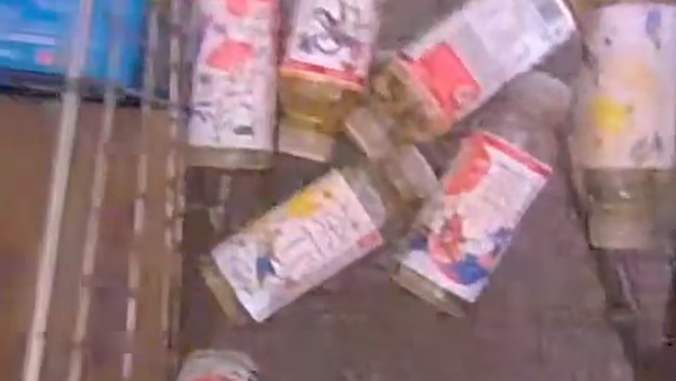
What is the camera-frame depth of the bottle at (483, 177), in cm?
60.8
